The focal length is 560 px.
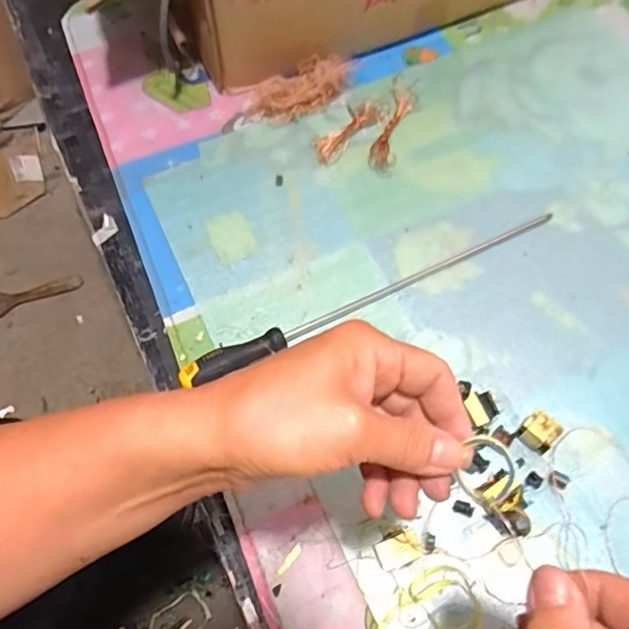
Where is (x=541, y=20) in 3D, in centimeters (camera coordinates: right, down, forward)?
(28.7, -37.3, 70.7)

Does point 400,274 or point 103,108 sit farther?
point 103,108

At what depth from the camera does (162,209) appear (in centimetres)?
58.4

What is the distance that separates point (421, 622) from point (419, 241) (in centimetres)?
33.5

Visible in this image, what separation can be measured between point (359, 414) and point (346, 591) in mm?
246

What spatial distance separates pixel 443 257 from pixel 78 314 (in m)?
0.59

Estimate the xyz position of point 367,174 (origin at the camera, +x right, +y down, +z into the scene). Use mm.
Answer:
(57, -150, 598)

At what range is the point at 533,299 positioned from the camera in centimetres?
52.0

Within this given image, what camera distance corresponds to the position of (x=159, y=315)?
0.54 meters

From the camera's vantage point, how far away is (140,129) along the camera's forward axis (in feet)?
2.11

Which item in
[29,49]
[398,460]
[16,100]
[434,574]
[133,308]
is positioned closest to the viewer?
[398,460]

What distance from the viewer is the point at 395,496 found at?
10.06 inches

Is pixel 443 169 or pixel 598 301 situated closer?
pixel 598 301

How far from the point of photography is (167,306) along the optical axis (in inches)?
20.86

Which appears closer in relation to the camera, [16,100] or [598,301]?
[598,301]

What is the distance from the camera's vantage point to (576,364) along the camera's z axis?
487 millimetres

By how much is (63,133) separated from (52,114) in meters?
0.04

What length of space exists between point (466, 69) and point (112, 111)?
425 millimetres

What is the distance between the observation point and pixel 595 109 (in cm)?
63.4

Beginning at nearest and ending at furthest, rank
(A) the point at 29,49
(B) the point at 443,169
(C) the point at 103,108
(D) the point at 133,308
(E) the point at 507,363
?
(E) the point at 507,363, (D) the point at 133,308, (B) the point at 443,169, (C) the point at 103,108, (A) the point at 29,49

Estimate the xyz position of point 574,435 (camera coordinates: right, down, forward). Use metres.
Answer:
(0.213, 0.100, 0.458)

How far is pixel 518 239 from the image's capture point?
55.3 cm

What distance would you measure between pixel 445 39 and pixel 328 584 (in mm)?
657
